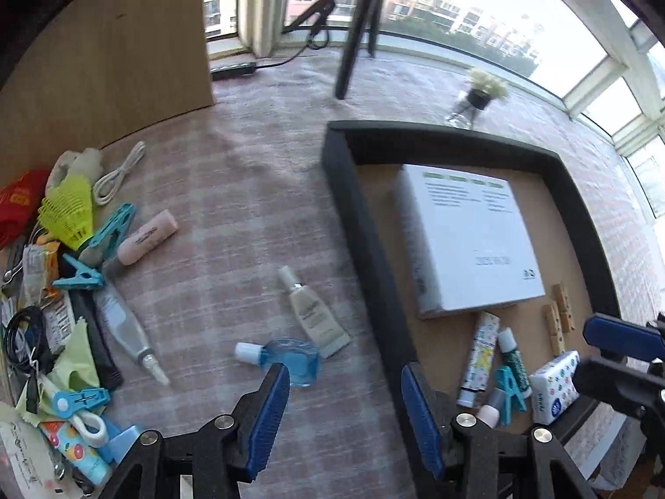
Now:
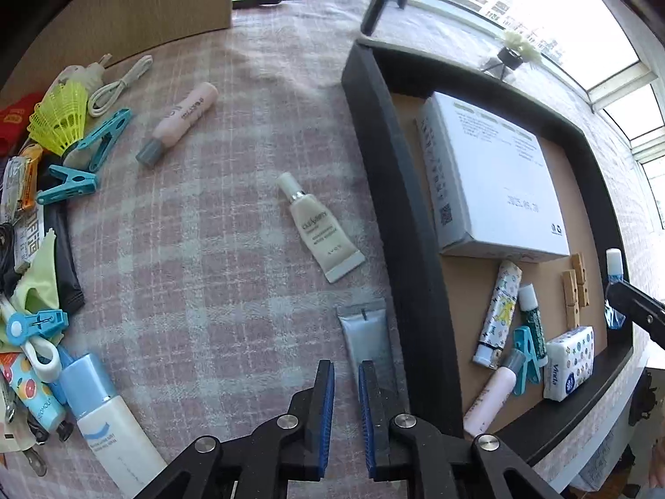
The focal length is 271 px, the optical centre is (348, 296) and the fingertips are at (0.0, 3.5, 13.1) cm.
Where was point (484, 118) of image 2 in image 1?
[454, 180]
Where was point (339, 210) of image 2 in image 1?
[331, 296]
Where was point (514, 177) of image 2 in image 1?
[484, 235]
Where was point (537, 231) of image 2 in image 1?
[508, 283]
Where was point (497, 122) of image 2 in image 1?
[467, 180]
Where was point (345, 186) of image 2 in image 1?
[333, 272]
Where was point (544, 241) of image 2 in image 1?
[516, 290]
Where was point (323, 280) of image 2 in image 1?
[321, 356]
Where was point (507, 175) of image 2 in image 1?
[476, 237]
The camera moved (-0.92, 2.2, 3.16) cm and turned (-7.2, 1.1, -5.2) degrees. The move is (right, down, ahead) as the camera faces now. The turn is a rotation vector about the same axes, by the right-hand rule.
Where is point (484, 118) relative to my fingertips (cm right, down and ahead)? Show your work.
Match in image 1: (454, 180)
Lens distortion: too large to triangulate
Depth ~ 13.8 cm
Right of the camera ~ 9.3 cm
Down from the camera ~ -12.2 cm
From the fingertips = (right, down, depth) - fingertips = (9.3, -12.2, 13.8) - (0.0, 3.5, 13.1) = (9.3, -15.7, 0.7) cm
Between the fingers? no
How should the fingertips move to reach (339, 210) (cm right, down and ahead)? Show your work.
Match in image 1: (331, 296)
Lens distortion: small
With the camera's turn undone = (331, 296) rotated by (7.2, -1.1, 5.2) degrees = (327, 260)
Parallax in y = 260 - 210 = 50 px
Pixels from centre = 260 - 296 = -36 px
Depth = (focal length * move down - pixels from centre * move ahead) / parallax = (271 * 2.2 - (-36) * 3.16) / 50 = (596.2 - (-113.76)) / 50 = 709.96 / 50 = 14.2 cm
Right of the camera ~ -0.5 cm
Down from the camera ~ -4.7 cm
From the fingertips = (right, down, depth) - fingertips = (-0.5, -4.7, 14.2) - (0.0, 3.5, 13.1) = (-0.5, -8.2, 1.1) cm
Between the fingers? no
